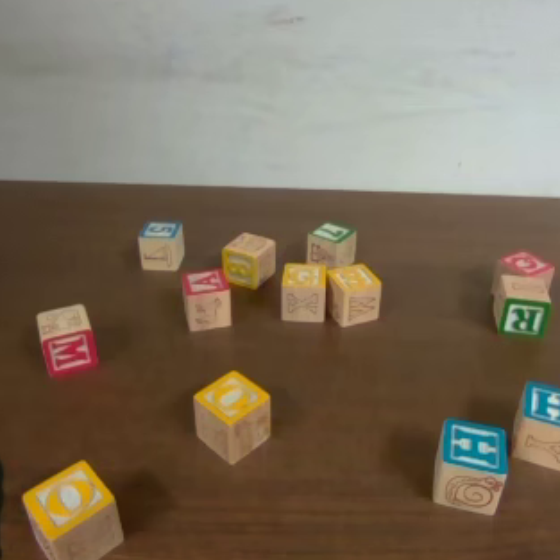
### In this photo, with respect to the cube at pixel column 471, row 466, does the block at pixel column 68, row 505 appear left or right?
Left.

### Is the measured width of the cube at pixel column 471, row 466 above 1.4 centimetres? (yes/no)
Yes.

